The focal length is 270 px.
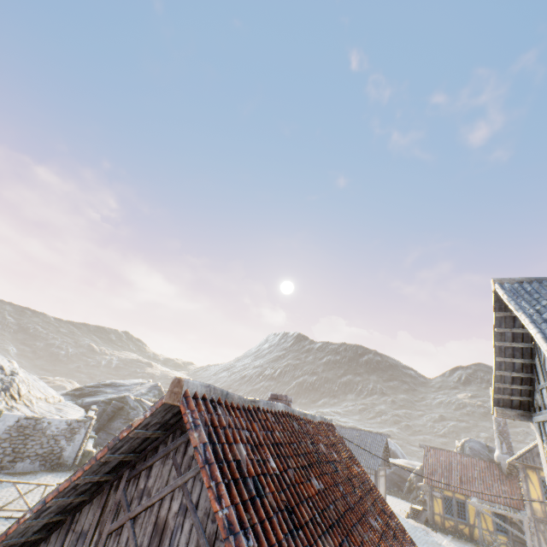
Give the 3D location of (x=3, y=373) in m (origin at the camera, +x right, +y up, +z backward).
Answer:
(-22.95, -8.55, -23.28)

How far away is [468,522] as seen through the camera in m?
21.5

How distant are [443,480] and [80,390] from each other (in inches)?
1672

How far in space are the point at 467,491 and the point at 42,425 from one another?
31952 millimetres

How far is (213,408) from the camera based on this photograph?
3848 millimetres

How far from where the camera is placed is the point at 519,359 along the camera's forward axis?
7250mm

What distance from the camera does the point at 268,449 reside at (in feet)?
14.2

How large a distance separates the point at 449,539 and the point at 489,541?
10.1 ft

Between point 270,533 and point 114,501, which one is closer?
point 270,533

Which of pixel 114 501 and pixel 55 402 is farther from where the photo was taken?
pixel 55 402

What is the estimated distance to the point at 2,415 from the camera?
624 inches

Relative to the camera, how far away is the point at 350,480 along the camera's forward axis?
259 inches

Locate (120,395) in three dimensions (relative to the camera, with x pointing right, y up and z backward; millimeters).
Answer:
(-18913, -15099, -33906)

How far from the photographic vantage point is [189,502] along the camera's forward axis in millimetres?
3449

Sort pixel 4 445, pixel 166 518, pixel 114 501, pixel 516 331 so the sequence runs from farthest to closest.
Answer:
pixel 4 445, pixel 516 331, pixel 114 501, pixel 166 518

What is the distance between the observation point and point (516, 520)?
60.3ft

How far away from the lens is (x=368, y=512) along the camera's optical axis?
19.8 ft

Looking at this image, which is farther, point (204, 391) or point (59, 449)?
point (59, 449)

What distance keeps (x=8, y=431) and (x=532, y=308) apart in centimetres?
2488

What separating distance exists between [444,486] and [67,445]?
29.5m

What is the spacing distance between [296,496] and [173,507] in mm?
1668

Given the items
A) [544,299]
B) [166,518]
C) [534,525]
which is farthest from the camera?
[534,525]

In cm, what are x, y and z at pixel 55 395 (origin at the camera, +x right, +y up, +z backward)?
(-2381, -1333, -2994)
